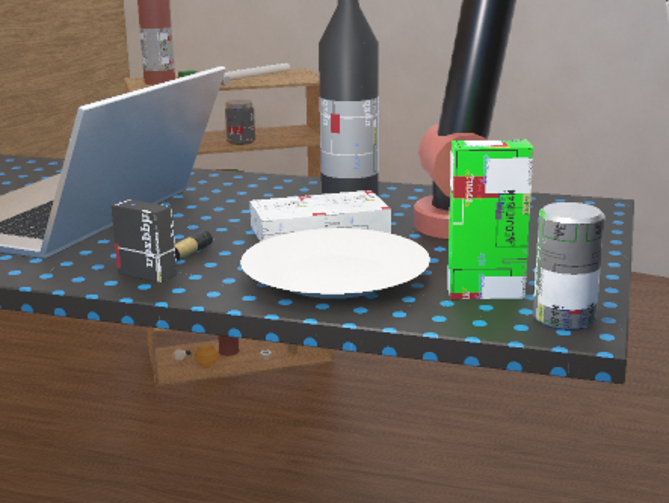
[request] What is the depth value of the battery at [192, 245], in m? Leave out the unit.
[reply] 1.20
[request] the box at [144, 240] or the bottle at [349, 100] nearer to camera
[reply] box
[request] camera to the surface at [169, 192] longer than camera to the surface at [204, 465]? Answer yes or no.
[reply] No.
[request] Which is nearer to the camera, would you say: the surface at [195, 283] or the surface at [323, 142]?
[reply] surface at [195, 283]
[request] How far away from the viewer does the surface at [598, 213] sit, in m? Leave out the unit.
[reply] 0.94
[request] Check whether the distance from the camera to the surface at [473, 177] exceeds 0.4 m. Answer yes or no.
[reply] Yes.
[request] From the camera, how far is the surface at [38, 159], in m? Leave out the unit.
[reply] 1.69
